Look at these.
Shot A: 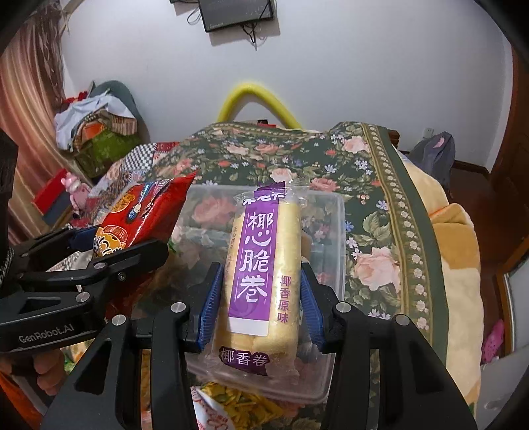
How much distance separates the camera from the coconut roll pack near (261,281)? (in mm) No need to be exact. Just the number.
101

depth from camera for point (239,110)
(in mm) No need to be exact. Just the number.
1200

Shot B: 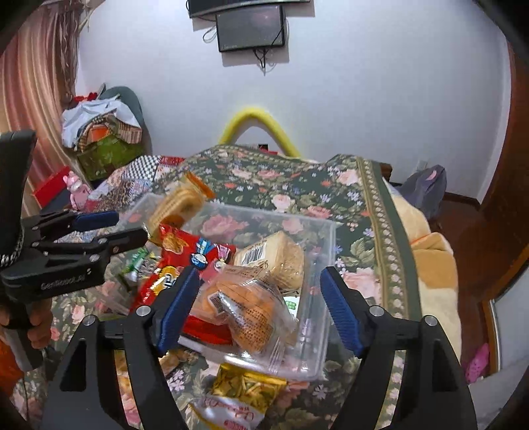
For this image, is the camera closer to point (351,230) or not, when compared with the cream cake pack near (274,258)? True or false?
False

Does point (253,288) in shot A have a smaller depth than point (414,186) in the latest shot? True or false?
True

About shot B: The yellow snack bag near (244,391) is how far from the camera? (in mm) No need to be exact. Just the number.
128

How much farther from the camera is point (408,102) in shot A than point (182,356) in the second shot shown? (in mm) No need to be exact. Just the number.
712

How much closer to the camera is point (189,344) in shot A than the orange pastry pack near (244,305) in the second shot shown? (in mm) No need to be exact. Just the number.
74

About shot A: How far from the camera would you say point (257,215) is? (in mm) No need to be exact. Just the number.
125

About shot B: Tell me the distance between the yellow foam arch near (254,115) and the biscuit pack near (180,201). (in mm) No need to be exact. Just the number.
1181

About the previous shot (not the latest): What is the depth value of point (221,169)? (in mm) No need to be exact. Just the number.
334

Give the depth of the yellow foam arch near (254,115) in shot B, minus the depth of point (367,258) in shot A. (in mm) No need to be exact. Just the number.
999

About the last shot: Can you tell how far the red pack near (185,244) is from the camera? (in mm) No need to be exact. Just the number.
193

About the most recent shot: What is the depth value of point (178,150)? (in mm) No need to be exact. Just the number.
1487

